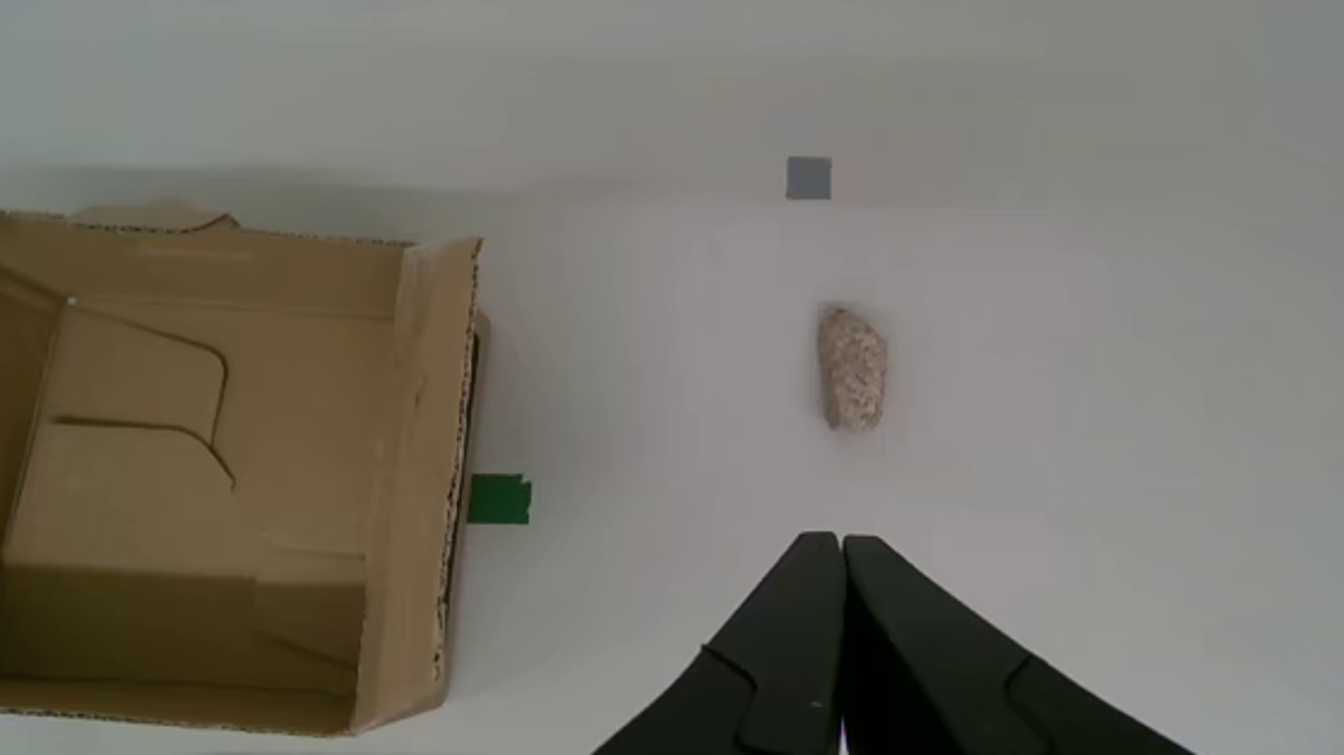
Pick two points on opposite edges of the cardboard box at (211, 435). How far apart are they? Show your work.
Physical size ≈ 22.8 cm
Opposite edges: (192, 722), (227, 218)
Size in pixels = √((227 − 192)² + (722 − 218)²) = 505 px
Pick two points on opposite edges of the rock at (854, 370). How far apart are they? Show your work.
Physical size ≈ 3.3 cm
Opposite edges: (823, 370), (885, 370)
Size in pixels = 885 − 823 = 62 px
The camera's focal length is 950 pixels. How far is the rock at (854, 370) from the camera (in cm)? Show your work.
Distance = focal length × physical size / size in pixels = 950 × 3.3 / 62 = 50.6 cm
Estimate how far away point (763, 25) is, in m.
0.54
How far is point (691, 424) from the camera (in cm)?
49.6
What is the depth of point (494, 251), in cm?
51.4
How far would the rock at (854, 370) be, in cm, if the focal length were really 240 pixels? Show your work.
Distance = focal length × physical size / size in pixels = 240 × 3.3 / 62 = 12.8 cm
